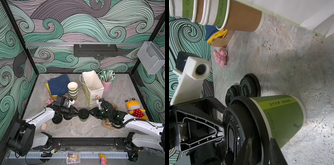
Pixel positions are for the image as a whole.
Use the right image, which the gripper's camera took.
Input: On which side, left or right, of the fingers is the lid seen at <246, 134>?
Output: left
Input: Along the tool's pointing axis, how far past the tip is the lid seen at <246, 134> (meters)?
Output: 0.010
